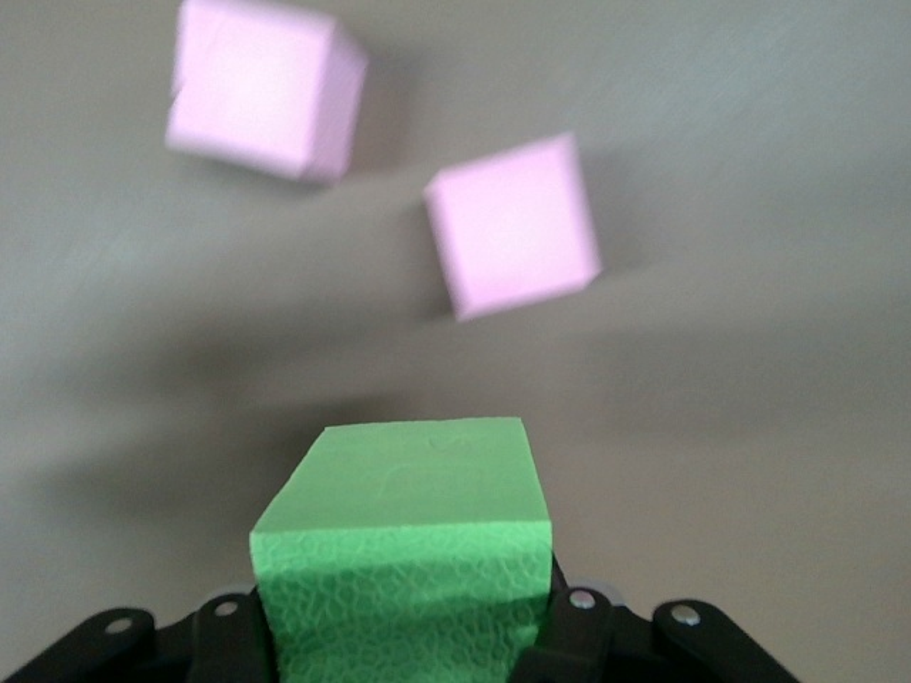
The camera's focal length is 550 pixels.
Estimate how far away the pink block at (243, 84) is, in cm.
25.0
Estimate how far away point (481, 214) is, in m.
0.243
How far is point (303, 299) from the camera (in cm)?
31.6
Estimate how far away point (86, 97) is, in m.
0.300
